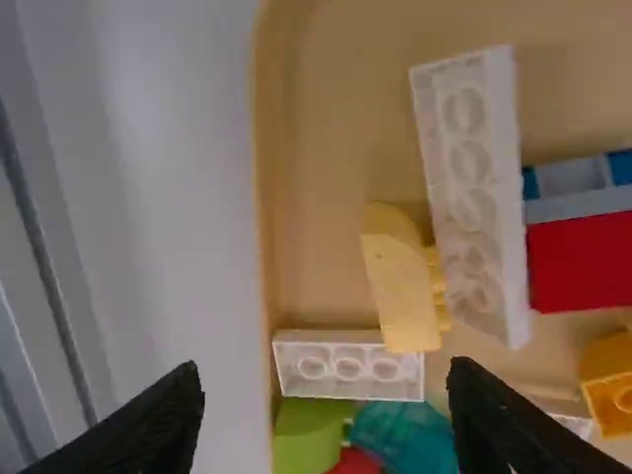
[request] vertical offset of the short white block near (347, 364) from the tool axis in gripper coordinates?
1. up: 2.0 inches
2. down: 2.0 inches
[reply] 2
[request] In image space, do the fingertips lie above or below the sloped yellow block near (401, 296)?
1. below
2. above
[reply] 1
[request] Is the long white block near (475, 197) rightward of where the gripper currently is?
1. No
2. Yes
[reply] 2
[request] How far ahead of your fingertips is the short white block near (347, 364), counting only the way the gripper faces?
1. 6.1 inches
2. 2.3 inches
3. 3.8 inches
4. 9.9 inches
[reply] 2
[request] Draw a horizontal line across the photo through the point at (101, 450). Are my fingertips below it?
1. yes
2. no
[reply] 2
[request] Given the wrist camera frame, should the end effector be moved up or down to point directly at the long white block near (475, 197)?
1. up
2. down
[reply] 1
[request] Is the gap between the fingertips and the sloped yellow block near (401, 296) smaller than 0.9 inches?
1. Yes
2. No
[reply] 2
